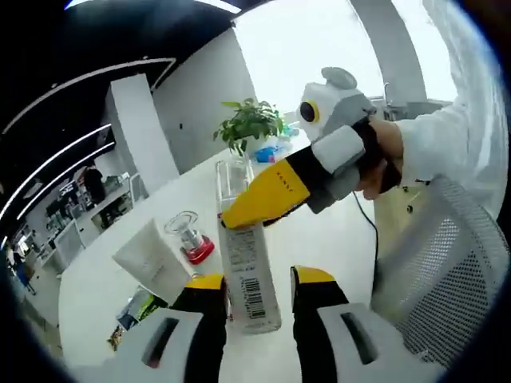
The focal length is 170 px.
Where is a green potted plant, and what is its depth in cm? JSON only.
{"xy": [254, 120], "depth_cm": 84.6}
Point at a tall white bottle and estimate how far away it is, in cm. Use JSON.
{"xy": [254, 306], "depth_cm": 8.2}
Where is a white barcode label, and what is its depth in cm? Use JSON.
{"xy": [251, 287], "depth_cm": 8.6}
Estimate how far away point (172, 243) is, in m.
0.421
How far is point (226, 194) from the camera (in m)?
0.111
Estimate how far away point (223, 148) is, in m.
2.892
